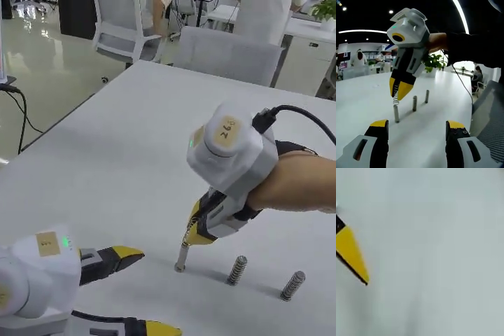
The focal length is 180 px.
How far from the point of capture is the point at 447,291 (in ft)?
0.75

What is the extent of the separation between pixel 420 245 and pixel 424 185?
127 mm

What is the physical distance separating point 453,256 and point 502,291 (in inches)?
3.45

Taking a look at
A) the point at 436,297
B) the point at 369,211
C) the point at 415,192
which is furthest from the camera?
the point at 415,192

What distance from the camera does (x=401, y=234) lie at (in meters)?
0.26

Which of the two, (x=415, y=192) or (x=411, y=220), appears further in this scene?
(x=415, y=192)

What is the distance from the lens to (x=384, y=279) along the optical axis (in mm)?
224

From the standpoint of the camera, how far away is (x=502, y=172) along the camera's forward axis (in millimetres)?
386

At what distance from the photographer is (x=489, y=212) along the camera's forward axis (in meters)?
0.31

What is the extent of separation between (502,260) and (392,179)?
9.14 inches

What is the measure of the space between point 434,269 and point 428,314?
0.198 ft

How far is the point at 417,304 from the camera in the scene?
21.5cm

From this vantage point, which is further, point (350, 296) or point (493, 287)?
point (493, 287)

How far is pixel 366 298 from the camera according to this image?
0.683 ft

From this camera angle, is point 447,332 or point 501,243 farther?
point 501,243

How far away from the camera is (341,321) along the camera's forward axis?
0.623ft

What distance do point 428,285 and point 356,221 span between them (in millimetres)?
141

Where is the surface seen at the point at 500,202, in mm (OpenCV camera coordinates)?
(159, -100, 330)

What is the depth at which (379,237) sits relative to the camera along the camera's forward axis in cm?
25.1

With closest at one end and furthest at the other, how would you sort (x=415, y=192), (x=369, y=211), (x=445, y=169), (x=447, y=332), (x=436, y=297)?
(x=447, y=332) → (x=436, y=297) → (x=369, y=211) → (x=415, y=192) → (x=445, y=169)

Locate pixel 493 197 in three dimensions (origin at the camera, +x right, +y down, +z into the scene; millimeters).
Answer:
(144, -110, 333)

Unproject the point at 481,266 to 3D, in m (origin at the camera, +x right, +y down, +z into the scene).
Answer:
(0.089, 0.018, 0.254)

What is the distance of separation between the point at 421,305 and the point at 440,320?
0.094 feet
